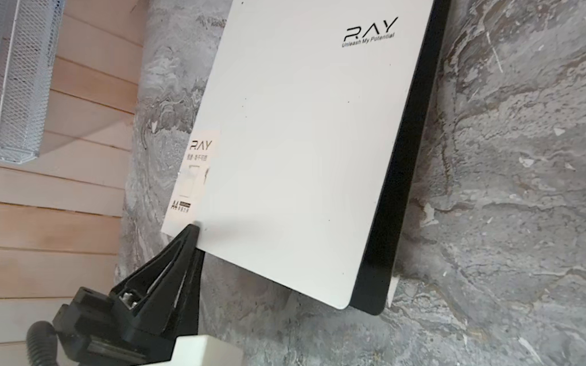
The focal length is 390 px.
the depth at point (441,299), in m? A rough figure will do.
0.21 metres from the camera.

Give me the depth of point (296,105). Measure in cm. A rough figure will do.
27 centimetres, roughly.

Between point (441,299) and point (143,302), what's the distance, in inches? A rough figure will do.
Roughly 8 inches.

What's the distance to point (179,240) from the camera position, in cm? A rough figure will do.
Its depth is about 30 centimetres.

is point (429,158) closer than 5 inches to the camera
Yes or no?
no

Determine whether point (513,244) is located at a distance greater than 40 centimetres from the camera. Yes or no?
no

